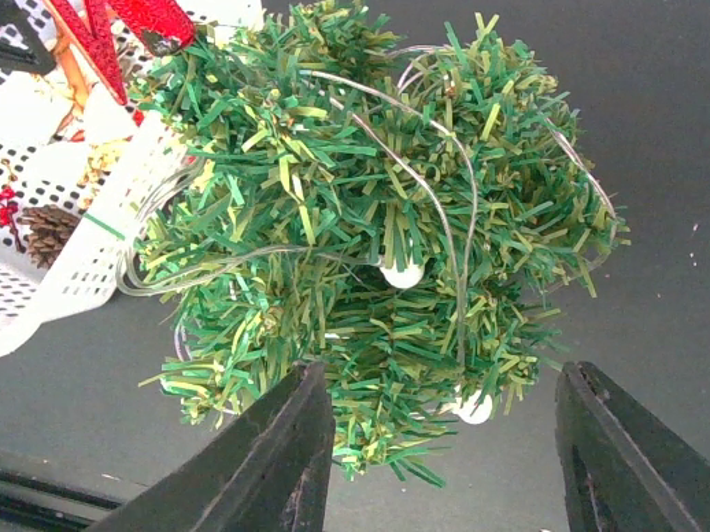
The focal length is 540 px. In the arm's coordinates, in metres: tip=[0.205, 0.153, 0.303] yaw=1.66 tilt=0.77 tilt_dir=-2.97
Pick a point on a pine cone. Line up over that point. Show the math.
Pine cone: pixel (44, 235)
Going straight down, the gripper lands at: (464, 386)
Offset right in the image: about -0.328 m
Offset up in the image: about 0.105 m
Image right, in the arm's axes = (cos(yaw), sin(yaw)) = (cos(1.66), sin(1.66)) = (-0.089, 0.996)
Image up, in the arm's axes = (-sin(yaw), cos(yaw)) = (-0.996, -0.089)
Move = offset right * image right + offset up * image up = -0.328 * (-0.089, 0.996) + 0.105 * (-0.996, -0.089) = (-0.075, -0.336) m
Goal = tip + move = (0.205, 0.153) + (-0.075, -0.336) = (0.130, -0.183) m
Length of the move = sqrt((-0.075)^2 + (-0.336)^2) = 0.344 m
Lined up before the move (within 0.02 m)? 0.344 >= 0.02, so no
